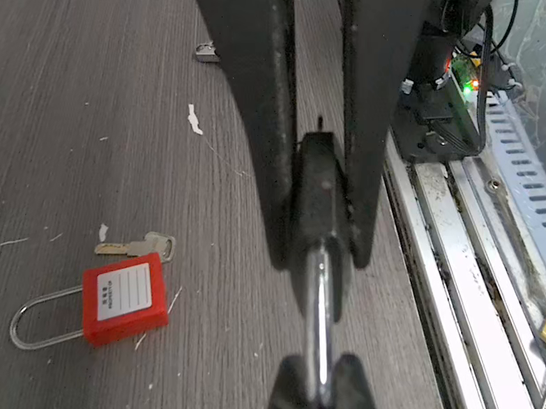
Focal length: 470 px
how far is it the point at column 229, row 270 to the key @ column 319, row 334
roughly 248 mm
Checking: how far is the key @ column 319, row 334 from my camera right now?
roughly 90 mm
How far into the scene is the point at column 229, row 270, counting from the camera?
roughly 334 mm
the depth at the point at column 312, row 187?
roughly 101 mm
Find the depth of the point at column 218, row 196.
roughly 364 mm
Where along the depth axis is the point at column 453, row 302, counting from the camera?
roughly 326 mm
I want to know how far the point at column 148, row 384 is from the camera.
roughly 299 mm
